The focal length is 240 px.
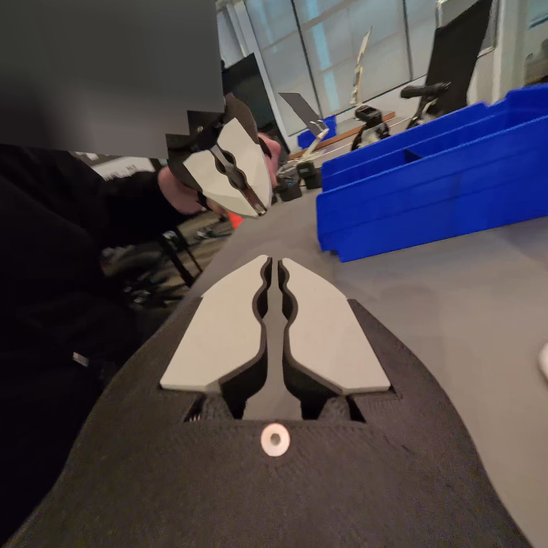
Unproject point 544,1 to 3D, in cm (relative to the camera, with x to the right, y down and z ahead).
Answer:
(372.7, -377.6, 324.5)

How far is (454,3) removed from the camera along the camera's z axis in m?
1.198

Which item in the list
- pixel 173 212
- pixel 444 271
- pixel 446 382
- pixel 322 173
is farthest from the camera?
pixel 322 173

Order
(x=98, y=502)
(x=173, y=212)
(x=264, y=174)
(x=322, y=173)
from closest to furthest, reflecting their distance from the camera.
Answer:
1. (x=98, y=502)
2. (x=264, y=174)
3. (x=173, y=212)
4. (x=322, y=173)

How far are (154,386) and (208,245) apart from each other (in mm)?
3374

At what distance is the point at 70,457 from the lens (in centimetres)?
5.1

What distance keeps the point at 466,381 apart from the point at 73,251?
400 mm

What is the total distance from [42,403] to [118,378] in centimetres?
22.9

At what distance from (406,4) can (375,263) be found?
5.547 meters

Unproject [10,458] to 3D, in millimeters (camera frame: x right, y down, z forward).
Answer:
(-205, 143, 187)

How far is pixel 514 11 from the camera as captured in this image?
3234mm

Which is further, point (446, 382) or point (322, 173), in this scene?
point (322, 173)

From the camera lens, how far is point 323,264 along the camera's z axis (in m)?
0.342

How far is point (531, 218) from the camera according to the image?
24.7cm

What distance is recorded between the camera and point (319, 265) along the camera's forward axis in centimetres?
34.6

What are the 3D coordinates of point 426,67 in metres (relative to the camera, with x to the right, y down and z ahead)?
(2.528, -3.435, 3.920)

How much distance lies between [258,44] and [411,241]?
532.4cm

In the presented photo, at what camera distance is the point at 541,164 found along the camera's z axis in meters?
0.209

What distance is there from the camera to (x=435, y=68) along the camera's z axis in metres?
1.041

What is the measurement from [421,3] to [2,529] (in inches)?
233.90

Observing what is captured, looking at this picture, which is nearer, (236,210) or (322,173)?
(236,210)

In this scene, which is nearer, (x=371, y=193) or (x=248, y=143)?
(x=248, y=143)

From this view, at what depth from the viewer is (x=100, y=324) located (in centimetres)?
28.5
